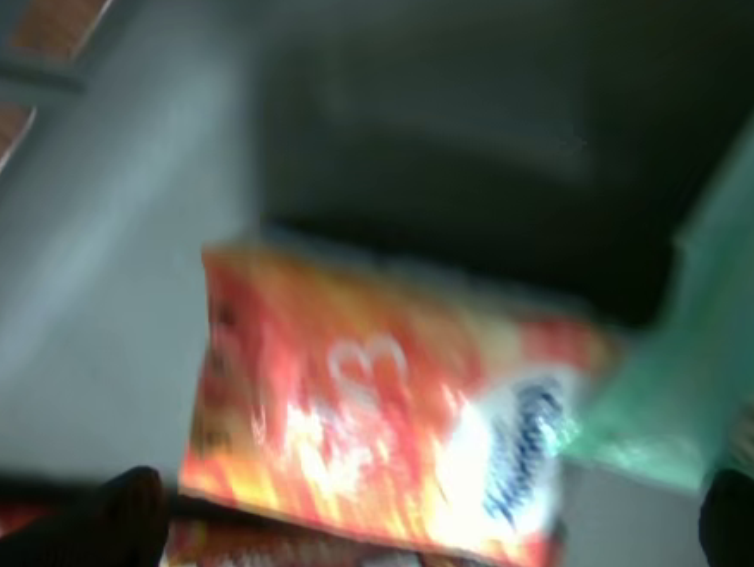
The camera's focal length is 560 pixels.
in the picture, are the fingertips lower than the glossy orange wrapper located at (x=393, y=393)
Yes.
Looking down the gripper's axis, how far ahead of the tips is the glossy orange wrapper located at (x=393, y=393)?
Something like 0.9 cm.
